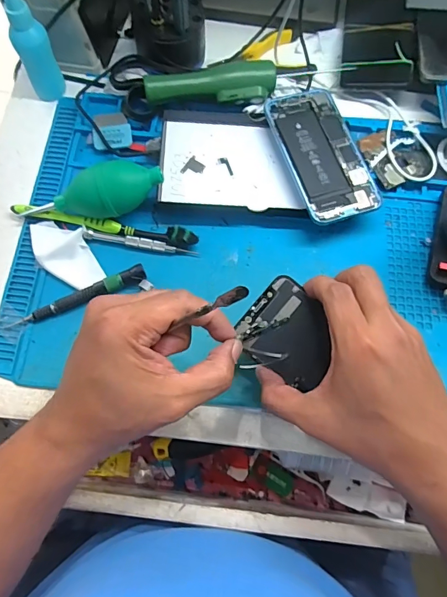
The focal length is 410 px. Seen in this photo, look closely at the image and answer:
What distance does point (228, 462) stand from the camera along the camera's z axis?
441mm

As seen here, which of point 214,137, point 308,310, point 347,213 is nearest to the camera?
point 308,310

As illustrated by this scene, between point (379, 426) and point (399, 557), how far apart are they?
1.022 ft

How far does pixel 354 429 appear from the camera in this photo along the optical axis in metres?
0.269

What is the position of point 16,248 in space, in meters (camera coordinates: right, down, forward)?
(-0.203, -0.049, 0.404)

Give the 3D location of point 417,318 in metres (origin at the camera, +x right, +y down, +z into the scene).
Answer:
(0.185, 0.019, 0.393)

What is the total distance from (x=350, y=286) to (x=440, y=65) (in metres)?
0.319

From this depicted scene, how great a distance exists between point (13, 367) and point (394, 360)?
1.024 ft

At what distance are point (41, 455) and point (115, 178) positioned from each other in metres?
0.239

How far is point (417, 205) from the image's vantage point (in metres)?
0.436

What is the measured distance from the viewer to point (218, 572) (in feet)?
1.010

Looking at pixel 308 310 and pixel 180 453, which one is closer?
pixel 308 310

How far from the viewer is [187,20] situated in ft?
1.386

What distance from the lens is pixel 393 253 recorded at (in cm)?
41.5

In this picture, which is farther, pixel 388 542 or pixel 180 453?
pixel 180 453

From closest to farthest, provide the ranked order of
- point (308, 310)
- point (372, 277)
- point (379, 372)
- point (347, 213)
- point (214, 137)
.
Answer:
point (379, 372) → point (372, 277) → point (308, 310) → point (347, 213) → point (214, 137)

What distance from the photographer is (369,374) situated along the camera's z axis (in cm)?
26.1

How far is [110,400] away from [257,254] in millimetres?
218

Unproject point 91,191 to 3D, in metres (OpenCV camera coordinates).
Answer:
(-0.121, -0.098, 0.378)

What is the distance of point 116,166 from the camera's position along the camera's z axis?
0.377 m

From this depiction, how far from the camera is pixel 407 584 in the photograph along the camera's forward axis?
0.461m

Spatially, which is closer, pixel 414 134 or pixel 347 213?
pixel 347 213

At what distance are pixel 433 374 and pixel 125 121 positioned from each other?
0.382 m
